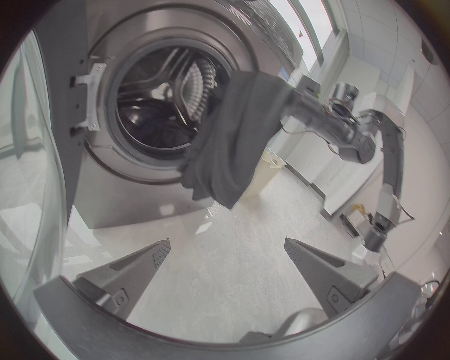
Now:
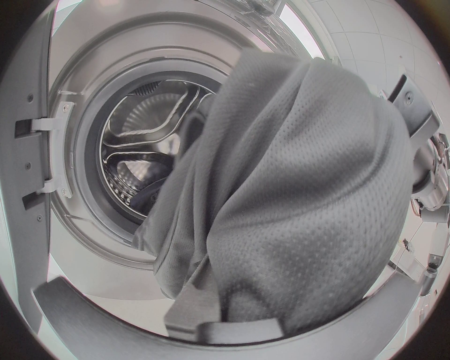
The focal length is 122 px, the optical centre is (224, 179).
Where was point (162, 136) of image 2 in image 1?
[155, 85]
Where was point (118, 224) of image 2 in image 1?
[132, 147]
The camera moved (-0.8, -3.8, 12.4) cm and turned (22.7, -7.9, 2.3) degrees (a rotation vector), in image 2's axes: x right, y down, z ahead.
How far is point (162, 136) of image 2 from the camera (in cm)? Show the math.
In image 1: (155, 85)
Lens distortion: too large to triangulate
Depth ≈ 36.7 cm
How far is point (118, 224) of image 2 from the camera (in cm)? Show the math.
In image 1: (132, 147)
Lens distortion: too large to triangulate
Depth ≈ 15.3 cm
